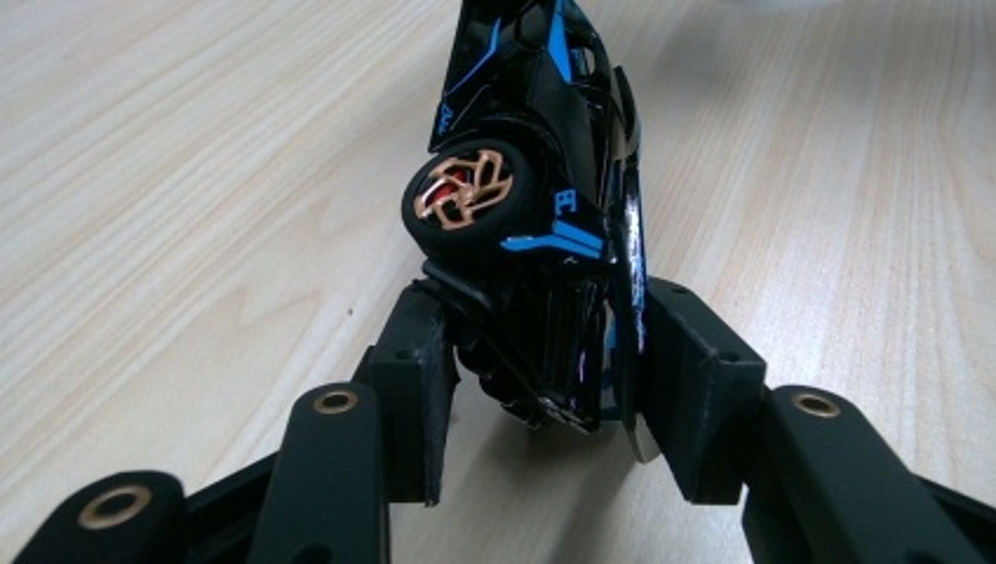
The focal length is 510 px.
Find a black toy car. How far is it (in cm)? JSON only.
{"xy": [520, 205], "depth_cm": 7.9}
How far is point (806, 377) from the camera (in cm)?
12.6
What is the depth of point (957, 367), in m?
0.125
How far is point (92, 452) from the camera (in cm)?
12.3
